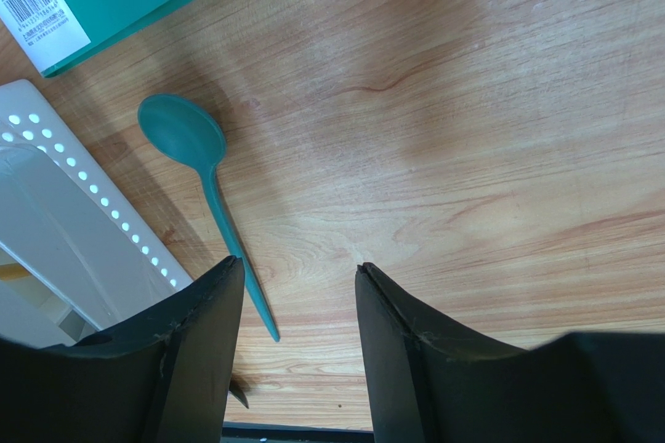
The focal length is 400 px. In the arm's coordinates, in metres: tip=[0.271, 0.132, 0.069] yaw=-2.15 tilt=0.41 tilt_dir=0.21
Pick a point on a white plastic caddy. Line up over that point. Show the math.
White plastic caddy: pixel (68, 198)
Going straight down, the gripper lands at: (335, 191)
Offset right in the picture ≈ -0.108 m
Offset up in the picture ≈ 0.011 m
Picture right, in the arm's axes = (cos(yaw), sin(yaw)) = (cos(-2.15), sin(-2.15)) = (-0.547, -0.837)
Picture up, in the arm's axes = (-sin(yaw), cos(yaw)) = (0.837, -0.547)
Move = offset right × picture right + offset up × picture up = -0.108 × (-0.547, -0.837) + 0.011 × (0.837, -0.547) = (0.068, 0.084) m
Target = tip + move = (0.271, 0.132) + (0.068, 0.084) = (0.339, 0.216) m
Distance to move = √(0.068² + 0.084²) = 0.108 m
Lined up before moving (within 0.02 m)? 0.108 ≥ 0.02, so no
